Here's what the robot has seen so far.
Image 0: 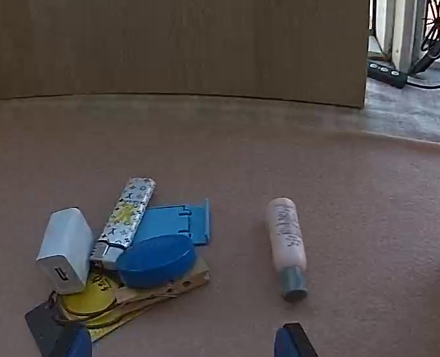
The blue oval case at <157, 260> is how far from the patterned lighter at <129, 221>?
roughly 5.1 cm

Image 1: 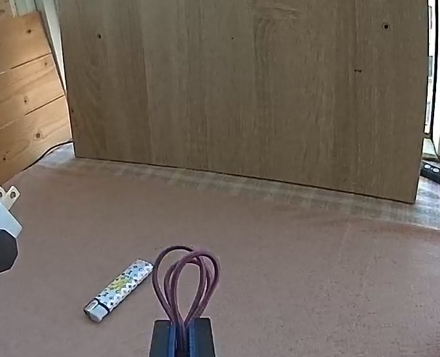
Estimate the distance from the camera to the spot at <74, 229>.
Depth: 48.3 cm.

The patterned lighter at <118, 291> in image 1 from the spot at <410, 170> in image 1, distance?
Looks like 35.6 cm.

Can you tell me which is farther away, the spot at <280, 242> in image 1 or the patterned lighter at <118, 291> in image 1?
The more distant is the spot at <280, 242> in image 1.

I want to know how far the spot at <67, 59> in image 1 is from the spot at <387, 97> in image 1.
That's roughly 50.2 cm.

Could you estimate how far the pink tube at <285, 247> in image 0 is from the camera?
Somewhere near 24.1 cm.

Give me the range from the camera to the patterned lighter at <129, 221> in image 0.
Close to 27.2 cm.

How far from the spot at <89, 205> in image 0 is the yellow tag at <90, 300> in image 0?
The distance is about 9.6 cm.

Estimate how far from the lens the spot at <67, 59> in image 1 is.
It's about 62.8 cm away.

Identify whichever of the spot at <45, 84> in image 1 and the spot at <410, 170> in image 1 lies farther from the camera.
Looks like the spot at <45, 84> in image 1.

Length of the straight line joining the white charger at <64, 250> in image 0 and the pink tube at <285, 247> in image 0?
It's about 13.5 cm.

